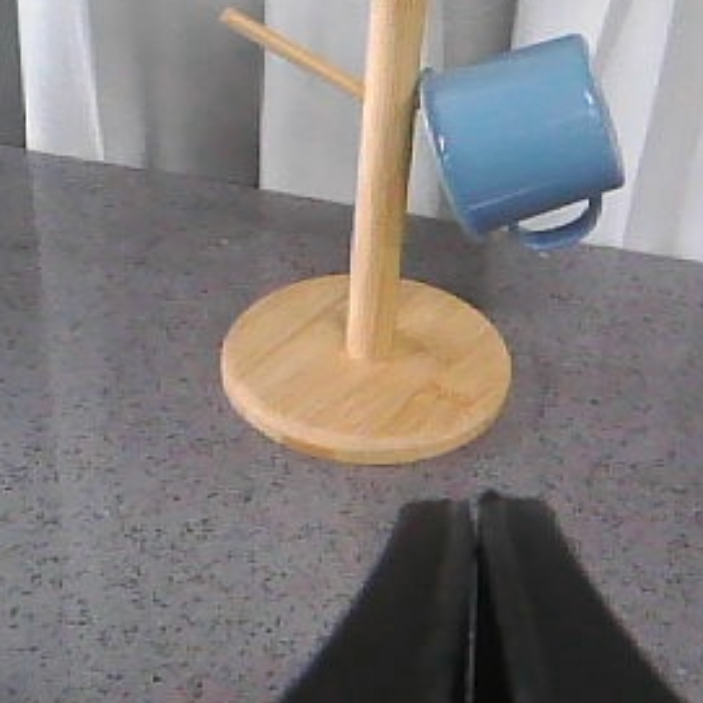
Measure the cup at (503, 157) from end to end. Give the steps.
Physical size: about 6.9 cm
Endpoints: (442, 174), (614, 127)
Apparent size = sqrt((614 - 442)^2 + (174 - 127)^2) = 178 px
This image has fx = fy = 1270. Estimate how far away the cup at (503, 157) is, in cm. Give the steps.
Depth = focal length * physical size / apparent size = 1270 * 6.9 / 178 = 49.2 cm
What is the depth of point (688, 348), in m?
0.632
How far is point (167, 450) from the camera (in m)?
0.530
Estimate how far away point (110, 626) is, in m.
0.450
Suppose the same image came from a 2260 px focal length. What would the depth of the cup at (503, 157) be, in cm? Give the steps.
Depth = focal length * physical size / apparent size = 2260 * 6.9 / 178 = 87.6 cm
